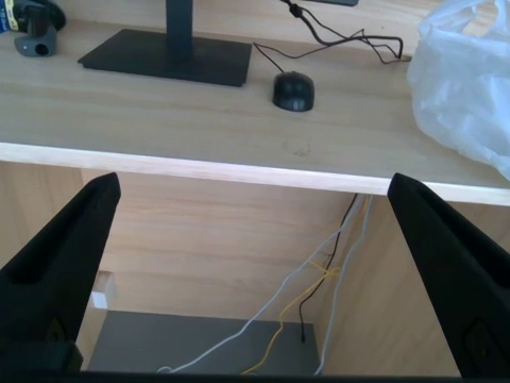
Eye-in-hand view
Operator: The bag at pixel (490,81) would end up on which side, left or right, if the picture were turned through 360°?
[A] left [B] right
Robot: B
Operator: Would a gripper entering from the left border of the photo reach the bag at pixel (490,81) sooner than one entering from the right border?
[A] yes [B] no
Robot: B
